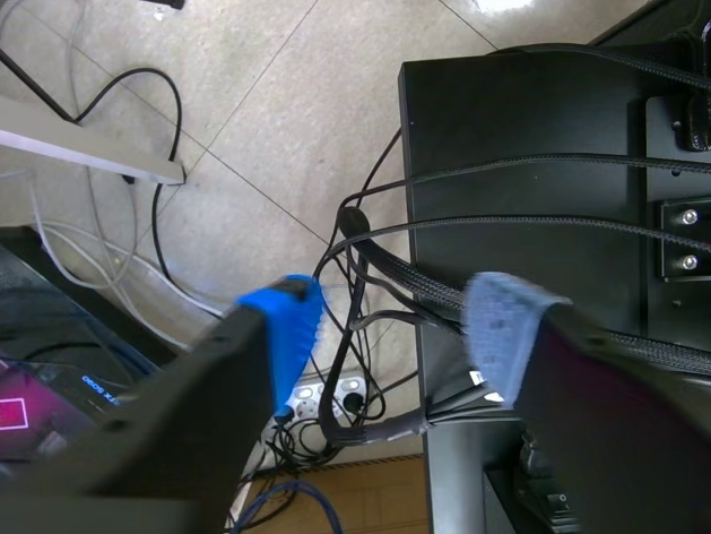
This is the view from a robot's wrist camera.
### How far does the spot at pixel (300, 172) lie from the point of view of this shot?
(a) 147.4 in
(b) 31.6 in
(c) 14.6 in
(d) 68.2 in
(b)

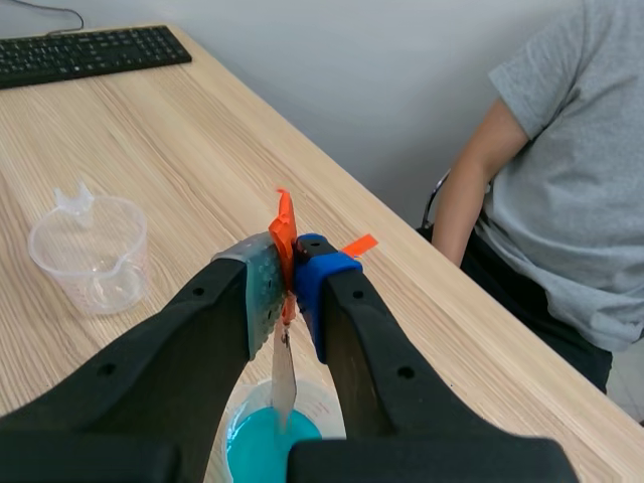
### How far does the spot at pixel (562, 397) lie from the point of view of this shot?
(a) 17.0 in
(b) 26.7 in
(a)

